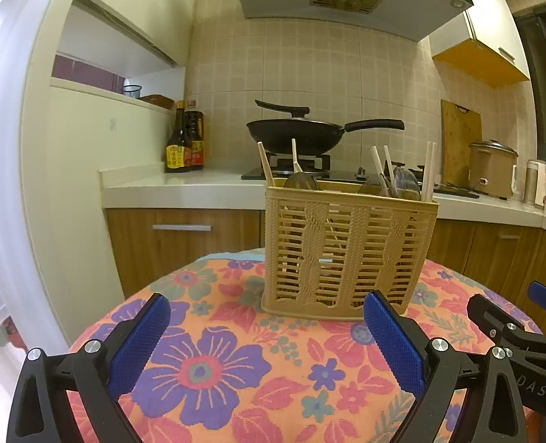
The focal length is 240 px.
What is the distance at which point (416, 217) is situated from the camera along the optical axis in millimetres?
215

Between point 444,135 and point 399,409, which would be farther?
point 444,135

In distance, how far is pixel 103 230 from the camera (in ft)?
1.66

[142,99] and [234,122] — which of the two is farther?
[234,122]

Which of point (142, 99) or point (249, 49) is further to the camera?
point (249, 49)

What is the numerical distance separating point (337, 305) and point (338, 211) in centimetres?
10.8

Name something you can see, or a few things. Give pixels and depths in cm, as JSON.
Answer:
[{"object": "white counter", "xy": [189, 187], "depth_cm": 48.2}, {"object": "tan slatted utensil basket", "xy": [348, 250], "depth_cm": 23.1}, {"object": "flowered tablecloth", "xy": [228, 380], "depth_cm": 17.3}, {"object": "black wok", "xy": [295, 130], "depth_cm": 63.7}]

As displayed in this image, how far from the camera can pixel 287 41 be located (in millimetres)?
893

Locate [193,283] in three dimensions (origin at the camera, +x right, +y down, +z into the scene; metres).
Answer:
(-0.110, 0.086, 0.317)

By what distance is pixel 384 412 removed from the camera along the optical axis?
13.4 cm

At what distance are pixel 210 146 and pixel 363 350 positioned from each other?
1022 millimetres

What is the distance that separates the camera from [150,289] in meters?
0.29

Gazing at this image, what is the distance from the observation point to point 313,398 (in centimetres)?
15.6

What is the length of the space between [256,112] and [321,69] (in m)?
0.37

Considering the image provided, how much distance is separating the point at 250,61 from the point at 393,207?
1.03 meters

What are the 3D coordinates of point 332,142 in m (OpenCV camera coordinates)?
(0.183, -0.241, 0.699)

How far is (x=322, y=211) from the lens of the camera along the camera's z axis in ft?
0.73

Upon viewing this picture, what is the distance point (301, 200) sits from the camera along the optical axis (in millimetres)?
224
